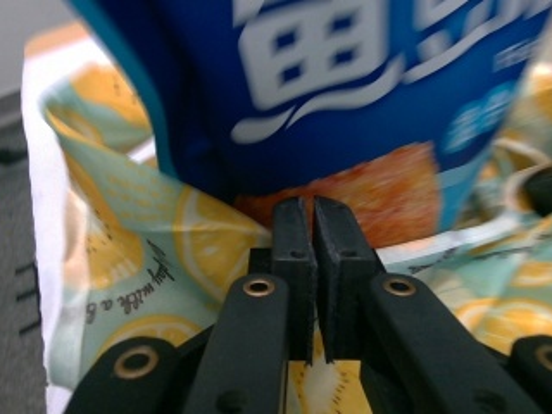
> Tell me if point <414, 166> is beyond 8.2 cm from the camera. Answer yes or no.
yes
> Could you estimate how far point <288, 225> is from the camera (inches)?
~3.6 in
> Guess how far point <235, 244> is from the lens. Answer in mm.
~111 mm
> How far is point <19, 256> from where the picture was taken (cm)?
~99.2 cm
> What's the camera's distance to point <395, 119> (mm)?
~123 mm
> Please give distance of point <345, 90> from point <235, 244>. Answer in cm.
~5.5 cm
